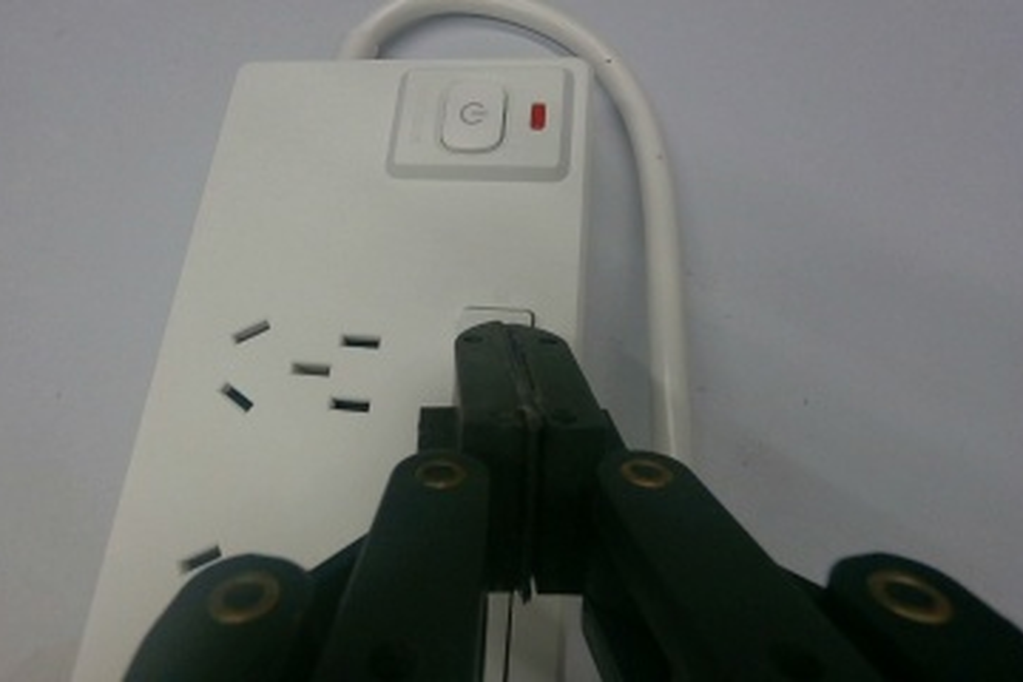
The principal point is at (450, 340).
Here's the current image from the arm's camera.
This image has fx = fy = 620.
Where would the power switch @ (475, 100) be in the camera's coordinate system (x right, y up, z backward)? Give x, y, z in cm.
Answer: 0.5, 5.2, -13.3
Locate the power strip in 3D relative to the camera. Output x, y, z in cm, where the axes are x right, y up, z backward.
Answer: -1.3, 2.2, -12.9
